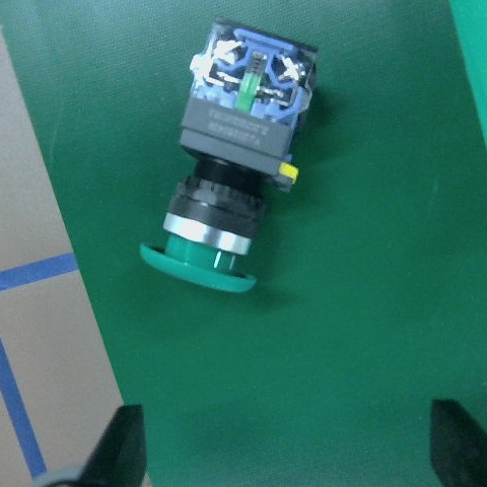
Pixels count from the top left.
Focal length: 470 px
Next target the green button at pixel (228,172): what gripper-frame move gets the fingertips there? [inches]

The green button at pixel (228,172) is 0.7 inches to the left, 3.2 inches up and 0.4 inches back.

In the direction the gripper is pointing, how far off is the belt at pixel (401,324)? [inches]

The belt at pixel (401,324) is 0.5 inches ahead.

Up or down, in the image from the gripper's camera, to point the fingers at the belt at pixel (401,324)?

Needs to go up.

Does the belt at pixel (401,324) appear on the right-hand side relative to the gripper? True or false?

True.

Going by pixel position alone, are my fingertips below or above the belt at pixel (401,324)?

In the camera image, the fingertips are below the belt at pixel (401,324).

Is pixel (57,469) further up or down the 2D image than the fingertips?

In the 2D image, pixel (57,469) appears further down.

